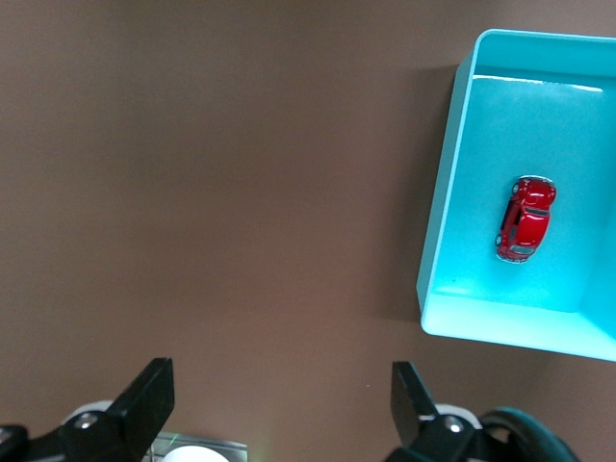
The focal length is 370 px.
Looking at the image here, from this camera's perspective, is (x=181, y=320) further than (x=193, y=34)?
Yes

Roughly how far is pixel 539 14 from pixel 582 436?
58.5 centimetres

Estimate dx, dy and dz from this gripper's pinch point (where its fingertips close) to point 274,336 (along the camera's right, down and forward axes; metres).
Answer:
(-0.043, 0.096, 0.396)

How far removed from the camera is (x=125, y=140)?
0.510 m

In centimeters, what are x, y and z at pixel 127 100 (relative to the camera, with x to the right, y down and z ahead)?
(-24.6, -17.8, 49.7)

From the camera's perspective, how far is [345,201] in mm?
500

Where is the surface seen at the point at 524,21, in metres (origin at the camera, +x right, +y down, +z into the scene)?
(0.248, -0.245, 0.428)

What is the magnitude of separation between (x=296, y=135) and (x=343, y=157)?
67 millimetres

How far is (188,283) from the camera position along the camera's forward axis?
55.3 cm

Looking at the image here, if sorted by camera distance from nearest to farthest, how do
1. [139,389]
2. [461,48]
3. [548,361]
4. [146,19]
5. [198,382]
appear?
[139,389] < [461,48] < [146,19] < [548,361] < [198,382]

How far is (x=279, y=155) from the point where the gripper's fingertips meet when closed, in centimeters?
36.9

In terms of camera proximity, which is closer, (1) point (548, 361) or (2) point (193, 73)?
(2) point (193, 73)

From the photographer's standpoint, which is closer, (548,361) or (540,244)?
(540,244)

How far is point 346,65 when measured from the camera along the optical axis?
1.507 feet

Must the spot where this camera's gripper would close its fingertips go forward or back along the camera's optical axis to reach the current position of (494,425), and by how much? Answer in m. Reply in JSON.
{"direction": "back", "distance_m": 0.055}

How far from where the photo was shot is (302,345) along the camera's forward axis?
0.559 m

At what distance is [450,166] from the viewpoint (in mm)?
384

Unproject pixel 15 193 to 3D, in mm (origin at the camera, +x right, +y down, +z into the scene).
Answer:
(-438, -57, 548)

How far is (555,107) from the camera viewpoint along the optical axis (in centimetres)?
44.5

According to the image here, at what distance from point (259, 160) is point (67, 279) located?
0.360 meters

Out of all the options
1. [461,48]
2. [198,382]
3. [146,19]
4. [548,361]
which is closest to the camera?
[461,48]

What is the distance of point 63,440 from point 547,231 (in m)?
0.541

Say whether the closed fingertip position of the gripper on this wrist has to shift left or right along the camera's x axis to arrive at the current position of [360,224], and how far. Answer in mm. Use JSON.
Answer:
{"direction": "right", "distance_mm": 79}

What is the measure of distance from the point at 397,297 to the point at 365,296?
0.150ft

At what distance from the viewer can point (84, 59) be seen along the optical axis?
1.608ft

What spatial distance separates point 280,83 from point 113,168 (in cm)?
26.5

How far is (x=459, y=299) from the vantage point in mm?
507
